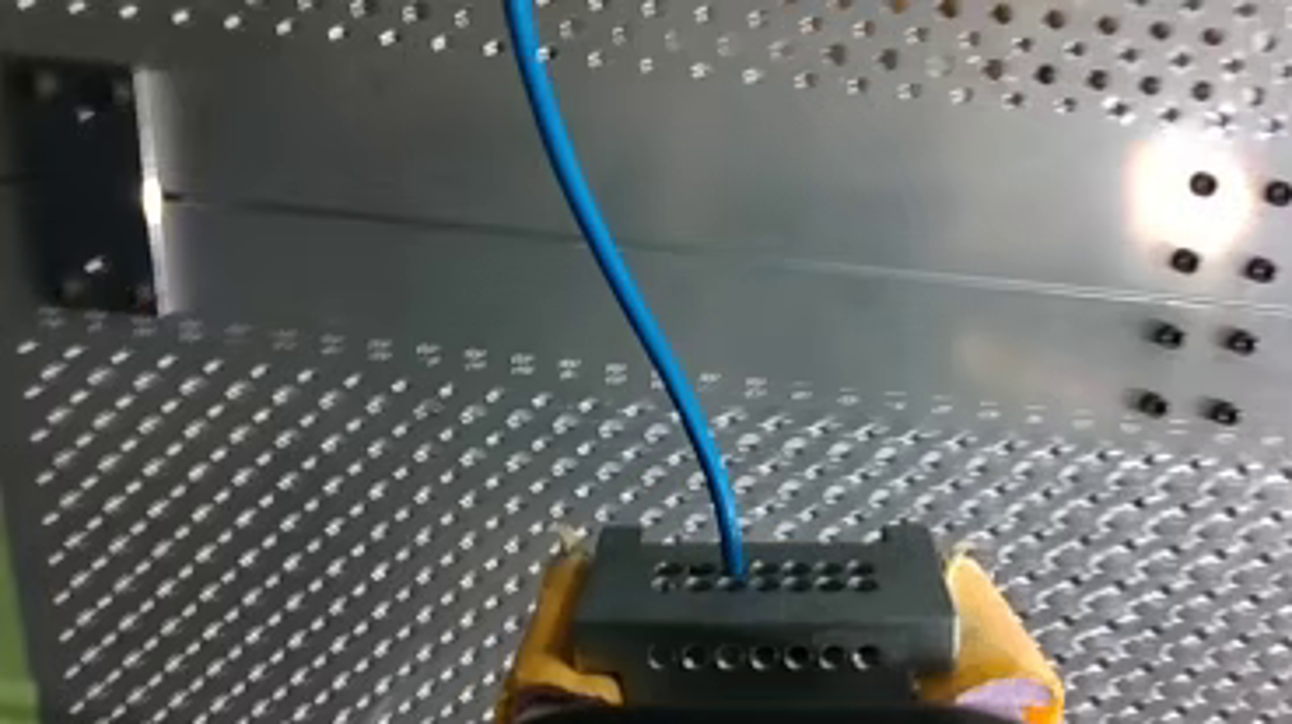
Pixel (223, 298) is 0.0 centimeters above the work surface.
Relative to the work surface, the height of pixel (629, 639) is 33.4 centimeters.
